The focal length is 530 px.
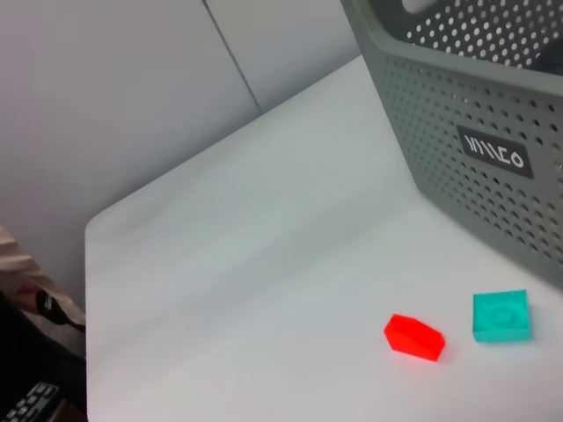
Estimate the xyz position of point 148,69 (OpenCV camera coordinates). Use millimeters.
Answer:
(-186, -194, 720)

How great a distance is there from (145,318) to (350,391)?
237 millimetres

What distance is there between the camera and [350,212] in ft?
1.582

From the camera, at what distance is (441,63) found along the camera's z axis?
11.05 inches

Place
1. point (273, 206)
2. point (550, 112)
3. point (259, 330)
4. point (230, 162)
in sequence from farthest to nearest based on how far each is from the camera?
point (230, 162) → point (273, 206) → point (259, 330) → point (550, 112)

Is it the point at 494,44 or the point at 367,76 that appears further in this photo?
the point at 367,76

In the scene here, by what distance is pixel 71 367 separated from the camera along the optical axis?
0.820 meters

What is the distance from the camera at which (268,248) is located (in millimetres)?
495

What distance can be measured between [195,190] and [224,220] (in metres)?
0.108

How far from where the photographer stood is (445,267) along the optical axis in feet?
1.250

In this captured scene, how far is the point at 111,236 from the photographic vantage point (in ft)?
2.196

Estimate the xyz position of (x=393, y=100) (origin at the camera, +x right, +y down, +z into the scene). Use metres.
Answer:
(0.076, -0.081, 0.381)

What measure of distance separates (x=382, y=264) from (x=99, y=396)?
25.4cm

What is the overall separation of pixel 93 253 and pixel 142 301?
0.560 ft

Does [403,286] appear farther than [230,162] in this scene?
No

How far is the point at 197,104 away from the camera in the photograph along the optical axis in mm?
764

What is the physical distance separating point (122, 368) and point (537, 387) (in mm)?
323

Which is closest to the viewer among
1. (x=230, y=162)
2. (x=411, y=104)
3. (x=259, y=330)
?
(x=411, y=104)

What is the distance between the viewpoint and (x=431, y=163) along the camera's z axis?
38.2 cm

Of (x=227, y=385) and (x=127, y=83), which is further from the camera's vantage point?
(x=127, y=83)

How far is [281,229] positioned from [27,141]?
398 millimetres

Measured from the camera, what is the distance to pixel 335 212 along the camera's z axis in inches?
19.37

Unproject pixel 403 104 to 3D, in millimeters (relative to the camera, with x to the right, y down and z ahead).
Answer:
(80, -75, 367)
